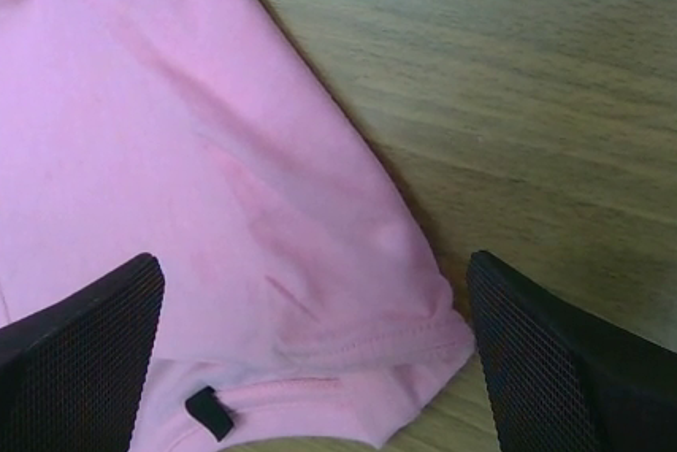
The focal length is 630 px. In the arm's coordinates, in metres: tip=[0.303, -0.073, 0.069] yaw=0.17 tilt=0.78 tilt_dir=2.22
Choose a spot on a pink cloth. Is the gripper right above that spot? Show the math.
Pink cloth: pixel (83, 99)
Where the gripper would land: (383, 221)
Gap right in the image ≈ -0.121 m
Gap up in the image ≈ 0.035 m
Image right, in the arm's axes = (cos(yaw), sin(yaw)) = (cos(0.17), sin(0.17)) = (0.986, 0.169)
Image up, in the arm's axes = (-sin(yaw), cos(yaw)) = (-0.169, 0.986)
Move = gap right · image right + gap up · image up = -0.121 · (0.986, 0.169) + 0.035 · (-0.169, 0.986) = (-0.125, 0.014) m
New position = tip + move = (0.303, -0.073) + (-0.125, 0.014) = (0.178, -0.059) m
Distance to move = √((-0.125)² + 0.014²) = 0.126 m
Lined up (within 0.02 m)? 0.126 ≥ 0.02, so no
